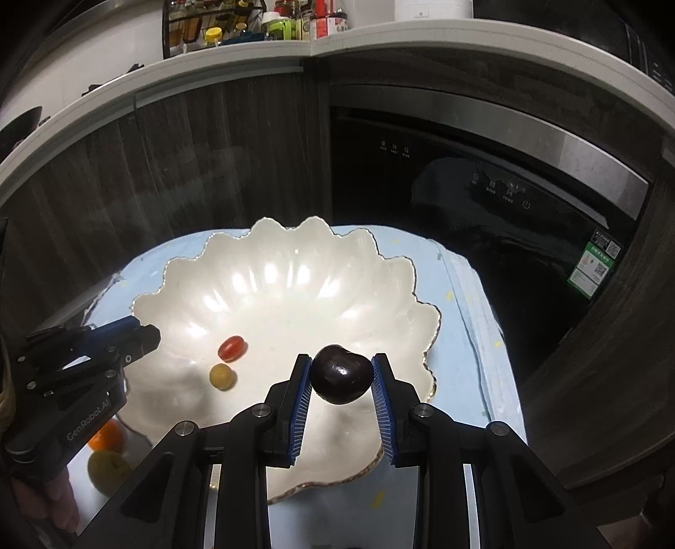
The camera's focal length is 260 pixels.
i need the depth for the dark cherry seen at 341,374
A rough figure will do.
0.11 metres
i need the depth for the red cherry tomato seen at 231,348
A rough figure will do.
0.23 metres
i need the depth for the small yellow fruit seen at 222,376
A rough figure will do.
0.20 metres
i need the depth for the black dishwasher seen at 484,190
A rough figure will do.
0.30 metres
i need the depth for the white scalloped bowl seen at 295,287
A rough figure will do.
0.29 metres
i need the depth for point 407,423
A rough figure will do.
0.07 metres
